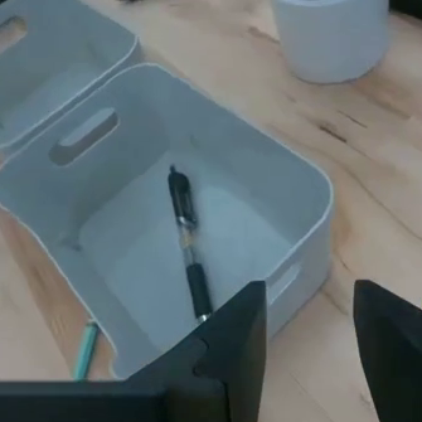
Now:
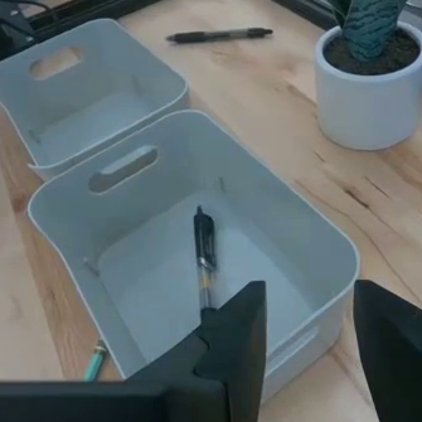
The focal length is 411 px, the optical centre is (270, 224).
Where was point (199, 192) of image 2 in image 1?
[170, 151]
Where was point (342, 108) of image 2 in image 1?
[304, 40]
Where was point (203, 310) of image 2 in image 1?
[188, 268]
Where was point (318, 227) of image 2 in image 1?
[289, 164]
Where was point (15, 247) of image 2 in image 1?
out of view
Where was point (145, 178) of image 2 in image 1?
[110, 143]
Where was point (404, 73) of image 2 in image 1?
out of view
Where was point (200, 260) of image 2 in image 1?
[180, 219]
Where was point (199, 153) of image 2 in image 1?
[162, 109]
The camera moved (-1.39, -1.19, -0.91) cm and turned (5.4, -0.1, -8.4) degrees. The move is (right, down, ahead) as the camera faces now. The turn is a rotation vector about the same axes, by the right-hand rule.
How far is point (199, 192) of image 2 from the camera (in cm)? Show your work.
In image 1: (170, 151)
Lens distortion: small
Without the rotation = (170, 151) rotated by (-5.4, 0.1, 8.4) degrees = (181, 177)
Shift in x = 181 − 199 = -18 px
Pixels from centre = 181 − 270 = -89 px
Depth = (focal length × move right − pixels from centre × move ahead) ÷ shift = (411 × (-1.39) − (-89) × (-0.91)) ÷ (-18) = (-571.29 − 80.99) ÷ (-18) = -652.28 ÷ (-18) = 36.2 cm
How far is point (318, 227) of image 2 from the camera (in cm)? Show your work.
In image 1: (289, 164)
Lens distortion: small
Without the rotation = (289, 164) rotated by (-5.4, 0.1, 8.4) degrees = (295, 206)
Shift in x = 295 − 318 = -23 px
Pixels from centre = 295 − 270 = 25 px
Depth = (focal length × move right − pixels from centre × move ahead) ÷ shift = (411 × (-1.39) − 25 × (-0.91)) ÷ (-23) = (-571.29 − (-22.75)) ÷ (-23) = -548.54 ÷ (-23) = 23.8 cm
